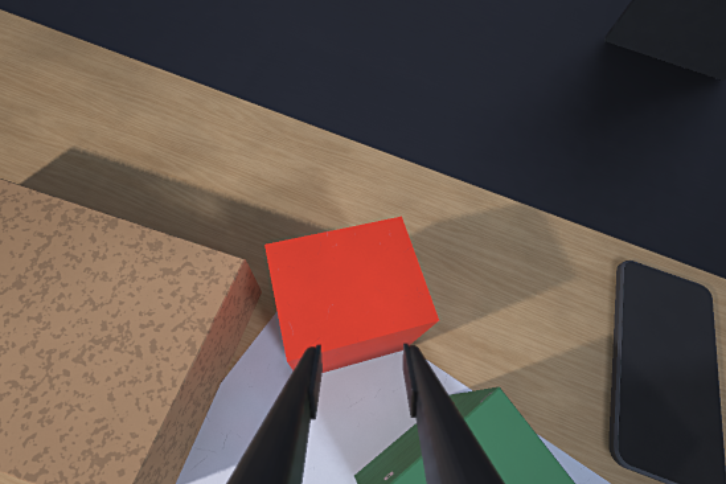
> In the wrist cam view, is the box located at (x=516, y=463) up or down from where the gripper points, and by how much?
10.1 cm down.
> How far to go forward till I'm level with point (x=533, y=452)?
Around 5.4 cm.
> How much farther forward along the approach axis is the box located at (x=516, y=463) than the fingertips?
Around 5.1 cm.
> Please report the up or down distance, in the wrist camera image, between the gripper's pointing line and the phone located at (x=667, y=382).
13.7 cm down.
